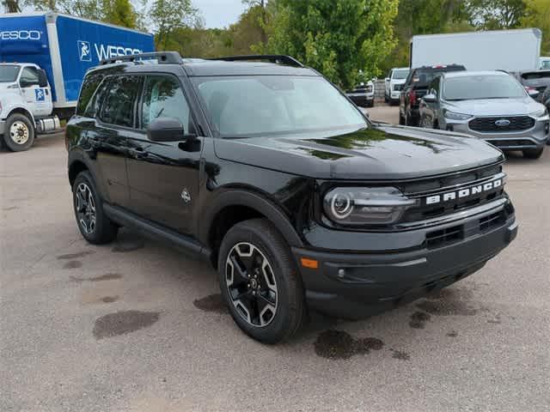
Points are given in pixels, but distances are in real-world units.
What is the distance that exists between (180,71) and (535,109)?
7.50 m

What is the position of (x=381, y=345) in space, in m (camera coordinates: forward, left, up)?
(3.24, -0.67, -0.89)

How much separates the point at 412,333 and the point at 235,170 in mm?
1585

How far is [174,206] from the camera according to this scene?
386 cm

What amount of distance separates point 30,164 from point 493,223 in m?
10.9

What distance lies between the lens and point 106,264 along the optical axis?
16.0ft

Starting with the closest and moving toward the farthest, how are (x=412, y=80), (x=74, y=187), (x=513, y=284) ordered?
(x=513, y=284)
(x=74, y=187)
(x=412, y=80)

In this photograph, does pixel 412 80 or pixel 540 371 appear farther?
pixel 412 80

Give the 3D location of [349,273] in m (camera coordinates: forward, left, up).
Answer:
(2.70, -0.39, -0.36)

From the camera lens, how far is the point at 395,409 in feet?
8.50

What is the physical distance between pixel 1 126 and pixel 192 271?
10949mm

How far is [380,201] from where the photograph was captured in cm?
271

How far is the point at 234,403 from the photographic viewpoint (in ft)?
8.82

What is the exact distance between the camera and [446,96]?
9891 millimetres

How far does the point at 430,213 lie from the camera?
9.49 ft

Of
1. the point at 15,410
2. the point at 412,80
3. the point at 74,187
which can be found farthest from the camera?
the point at 412,80

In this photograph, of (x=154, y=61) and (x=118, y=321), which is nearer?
(x=118, y=321)

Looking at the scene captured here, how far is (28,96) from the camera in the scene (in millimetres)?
14000

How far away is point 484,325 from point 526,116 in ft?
21.7

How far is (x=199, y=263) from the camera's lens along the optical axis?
484cm

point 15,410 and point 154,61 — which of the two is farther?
point 154,61

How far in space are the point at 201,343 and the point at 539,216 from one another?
14.8 feet

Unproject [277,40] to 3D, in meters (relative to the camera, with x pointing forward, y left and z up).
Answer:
(14.79, -0.06, 4.79)
